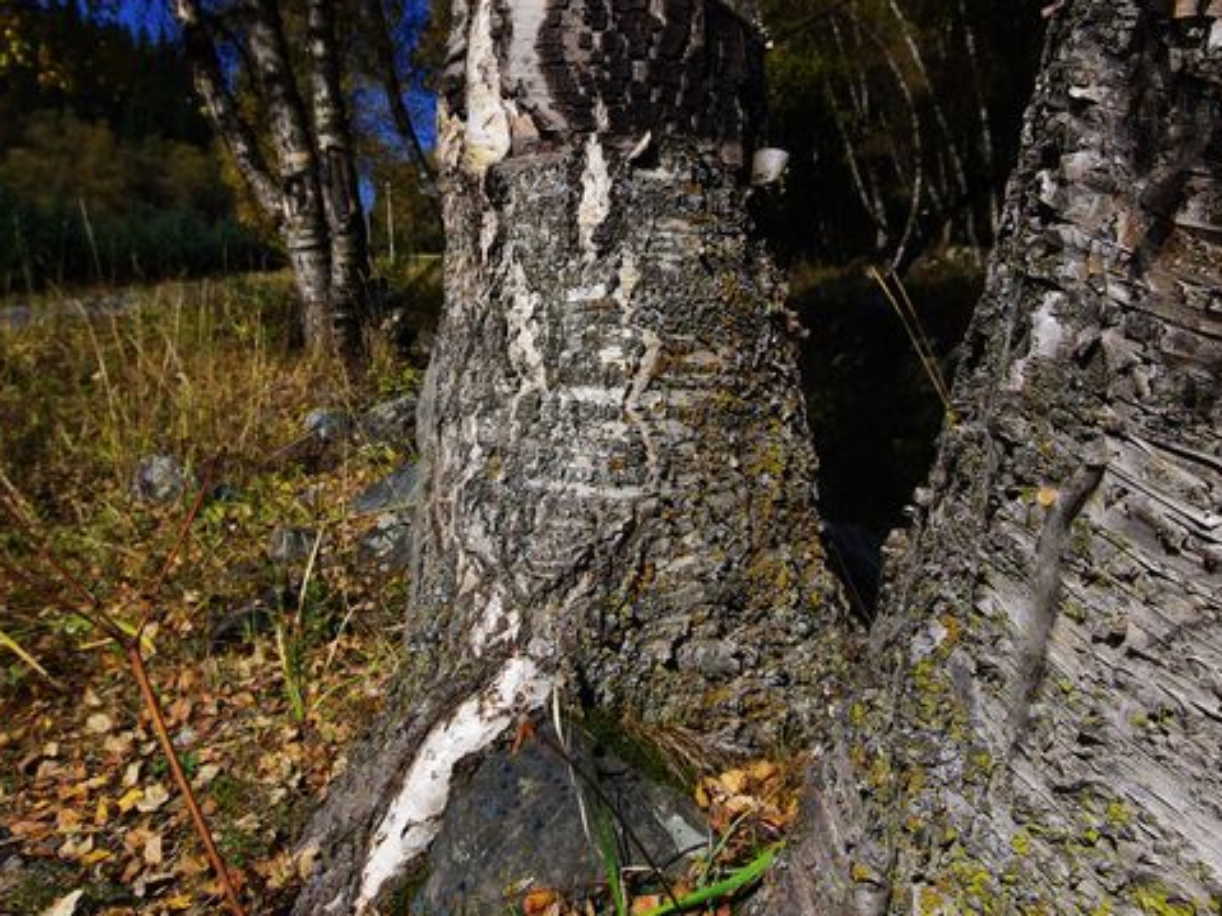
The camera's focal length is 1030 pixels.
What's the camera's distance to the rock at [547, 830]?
around 0.880 meters
